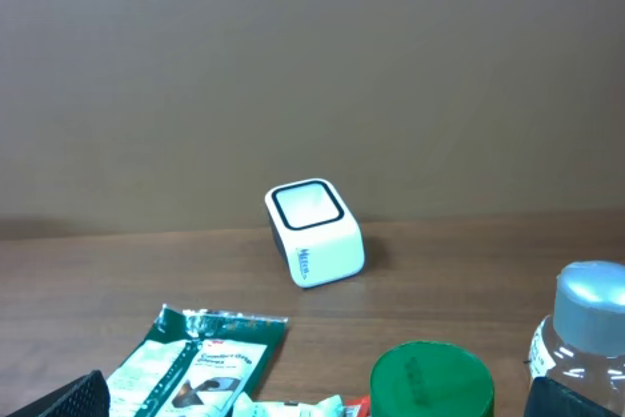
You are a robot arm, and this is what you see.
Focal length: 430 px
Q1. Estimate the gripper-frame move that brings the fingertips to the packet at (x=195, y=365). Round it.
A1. 0.11 m to the left; 0.19 m down; 0.22 m forward

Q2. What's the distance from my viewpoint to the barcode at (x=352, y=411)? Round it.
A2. around 0.31 m

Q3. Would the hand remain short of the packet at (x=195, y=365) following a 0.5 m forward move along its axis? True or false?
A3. false

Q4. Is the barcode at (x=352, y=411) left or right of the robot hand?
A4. right

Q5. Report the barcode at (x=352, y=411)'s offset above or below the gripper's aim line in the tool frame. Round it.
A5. 0.17 m down

